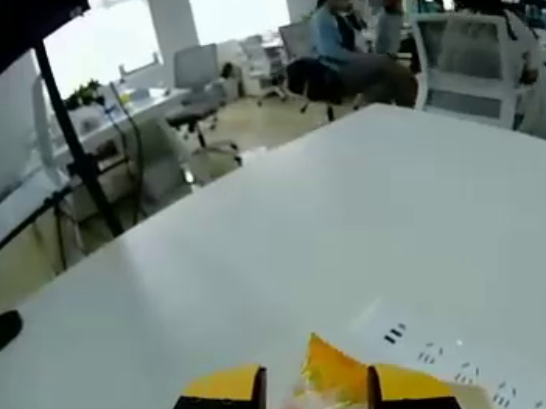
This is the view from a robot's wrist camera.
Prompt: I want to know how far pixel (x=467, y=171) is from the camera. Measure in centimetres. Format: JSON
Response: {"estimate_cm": 49.8}

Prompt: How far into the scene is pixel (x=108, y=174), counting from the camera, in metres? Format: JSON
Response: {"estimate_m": 3.405}

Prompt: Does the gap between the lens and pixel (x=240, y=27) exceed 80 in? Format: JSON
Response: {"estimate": true}

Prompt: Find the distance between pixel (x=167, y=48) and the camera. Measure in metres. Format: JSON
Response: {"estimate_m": 4.195}

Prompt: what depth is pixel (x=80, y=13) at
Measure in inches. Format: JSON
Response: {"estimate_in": 16.9}

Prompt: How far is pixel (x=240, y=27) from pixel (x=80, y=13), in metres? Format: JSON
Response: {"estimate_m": 4.870}

